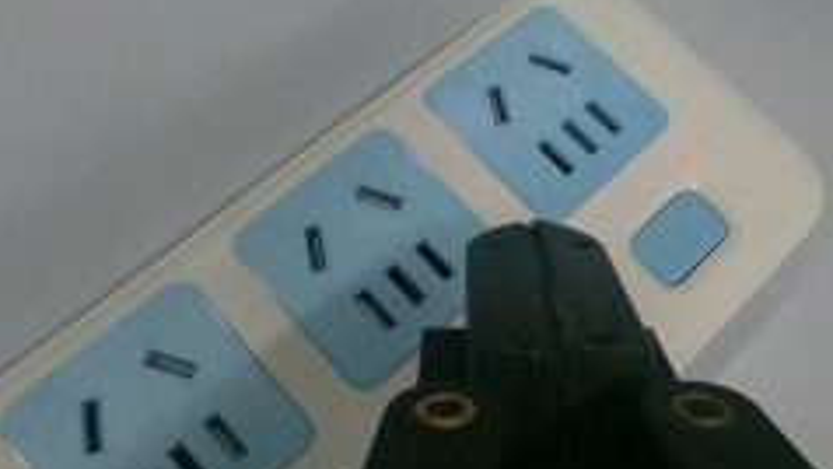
Horizontal direction for moving the blue switch button to the power strip? (left/right)
(A) left (B) right
A
The power strip won't move. To reach it, does the blue switch button go up or down in the image?
(A) up (B) down
B
